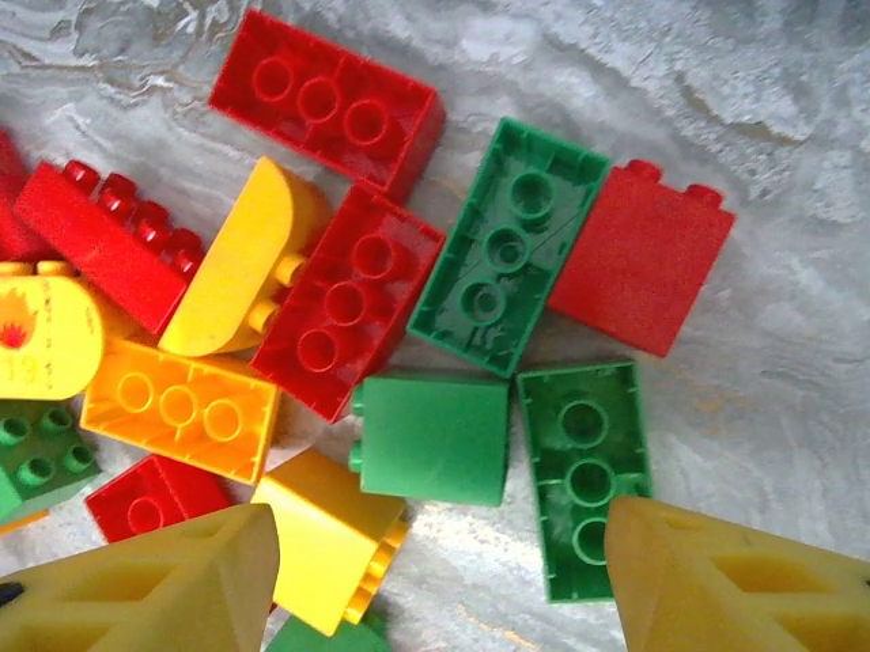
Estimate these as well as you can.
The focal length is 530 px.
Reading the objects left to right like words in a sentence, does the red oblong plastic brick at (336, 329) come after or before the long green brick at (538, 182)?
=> before
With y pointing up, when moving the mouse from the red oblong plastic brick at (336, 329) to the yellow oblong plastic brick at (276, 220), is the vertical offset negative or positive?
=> positive
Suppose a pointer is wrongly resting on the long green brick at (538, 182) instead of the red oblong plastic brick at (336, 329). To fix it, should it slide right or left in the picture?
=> left
